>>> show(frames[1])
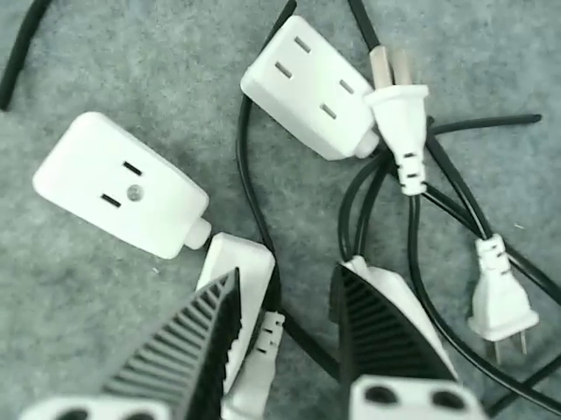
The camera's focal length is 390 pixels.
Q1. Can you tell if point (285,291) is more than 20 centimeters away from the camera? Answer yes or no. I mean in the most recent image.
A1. no

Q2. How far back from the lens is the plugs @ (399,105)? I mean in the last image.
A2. That's 13.1 centimeters.

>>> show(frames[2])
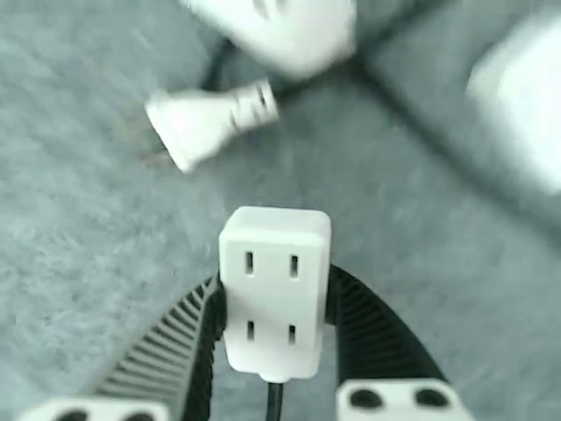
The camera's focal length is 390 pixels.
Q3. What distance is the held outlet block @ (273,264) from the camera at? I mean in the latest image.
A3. 11.0 centimeters or so.

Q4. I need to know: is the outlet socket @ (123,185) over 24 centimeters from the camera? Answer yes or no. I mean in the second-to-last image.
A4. no

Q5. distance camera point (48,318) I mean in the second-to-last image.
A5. About 13.9 centimeters.

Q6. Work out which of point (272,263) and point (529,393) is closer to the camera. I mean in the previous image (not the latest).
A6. Point (272,263) is closer to the camera.

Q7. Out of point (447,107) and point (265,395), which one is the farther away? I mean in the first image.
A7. It would be point (447,107).

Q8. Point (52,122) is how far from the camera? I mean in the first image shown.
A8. The camera is 14.3 centimeters from point (52,122).

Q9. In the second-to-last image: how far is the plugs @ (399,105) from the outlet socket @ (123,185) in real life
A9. Best guess: 9.2 centimeters.

